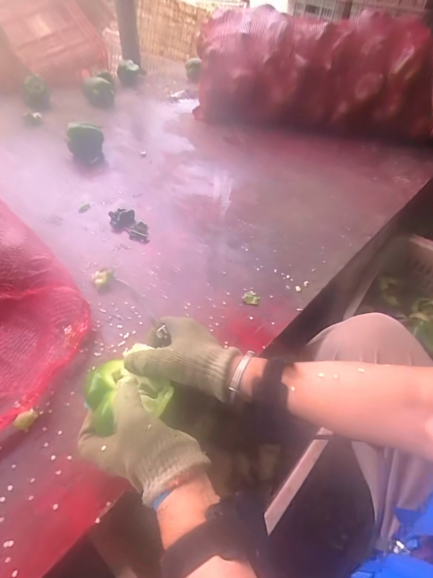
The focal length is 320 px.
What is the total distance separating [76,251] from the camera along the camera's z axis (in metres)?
0.56

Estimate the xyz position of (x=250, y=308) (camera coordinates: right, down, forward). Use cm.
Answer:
(5.4, 3.1, 49.9)

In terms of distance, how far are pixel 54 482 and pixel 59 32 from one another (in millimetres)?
1383

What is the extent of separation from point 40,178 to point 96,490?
2.159 feet

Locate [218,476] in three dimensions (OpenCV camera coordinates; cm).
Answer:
(0.3, 29.3, 49.9)

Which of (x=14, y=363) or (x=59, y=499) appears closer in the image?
(x=59, y=499)

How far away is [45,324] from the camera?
463mm

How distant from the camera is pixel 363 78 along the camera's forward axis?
79.8cm

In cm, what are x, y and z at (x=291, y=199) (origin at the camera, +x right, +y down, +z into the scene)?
(16.3, -19.5, 68.9)

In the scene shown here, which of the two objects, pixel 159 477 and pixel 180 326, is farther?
pixel 180 326

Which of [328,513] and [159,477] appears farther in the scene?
[328,513]

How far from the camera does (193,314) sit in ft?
1.60

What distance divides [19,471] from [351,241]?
2.002 feet

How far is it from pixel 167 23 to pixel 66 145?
54.54 inches

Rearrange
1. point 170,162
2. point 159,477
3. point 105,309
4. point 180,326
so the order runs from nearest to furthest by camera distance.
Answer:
point 159,477
point 180,326
point 105,309
point 170,162

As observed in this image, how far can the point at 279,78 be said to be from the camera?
83.3cm

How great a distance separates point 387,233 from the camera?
25.56 inches

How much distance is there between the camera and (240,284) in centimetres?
52.8

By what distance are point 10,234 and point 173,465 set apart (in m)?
0.42

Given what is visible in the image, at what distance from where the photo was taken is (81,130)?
2.495ft

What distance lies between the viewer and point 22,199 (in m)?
0.66

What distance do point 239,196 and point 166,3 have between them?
153.1 cm

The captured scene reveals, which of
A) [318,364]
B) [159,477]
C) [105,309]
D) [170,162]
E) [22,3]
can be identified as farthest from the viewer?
[22,3]
